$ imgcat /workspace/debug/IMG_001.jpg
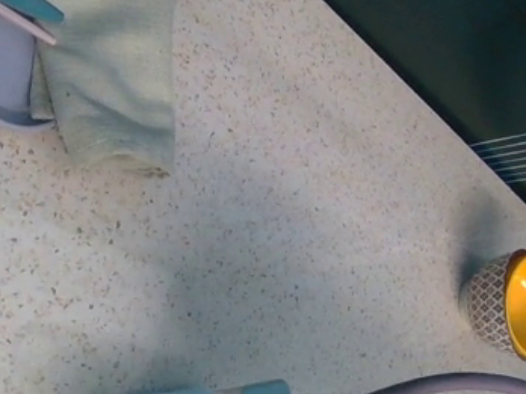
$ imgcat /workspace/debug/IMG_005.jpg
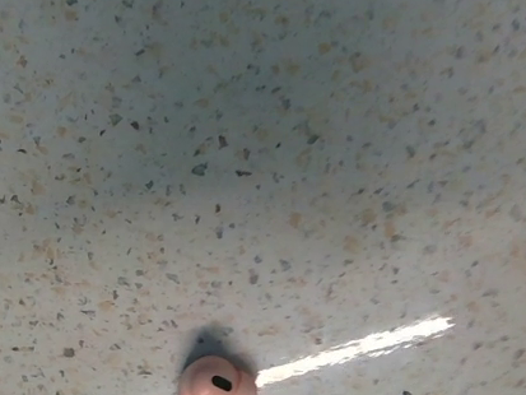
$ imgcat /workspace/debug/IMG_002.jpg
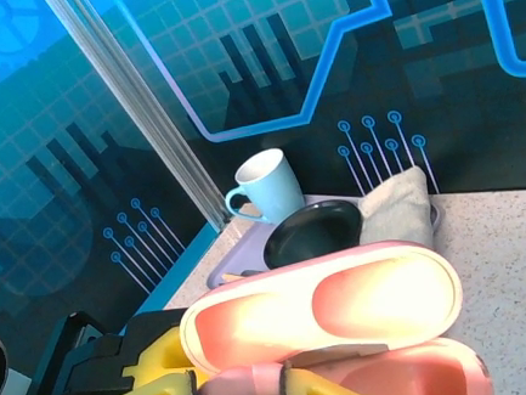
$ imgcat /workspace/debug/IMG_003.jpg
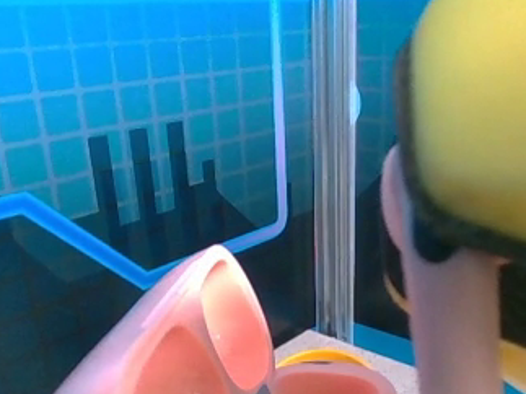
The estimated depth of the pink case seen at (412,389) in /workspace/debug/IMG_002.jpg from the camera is 0.10 metres.
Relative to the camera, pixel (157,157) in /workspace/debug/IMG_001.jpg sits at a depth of 0.33 metres.
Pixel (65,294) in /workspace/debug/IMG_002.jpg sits 0.72 metres from the camera.
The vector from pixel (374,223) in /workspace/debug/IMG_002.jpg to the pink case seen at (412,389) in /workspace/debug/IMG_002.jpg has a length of 0.54 metres.
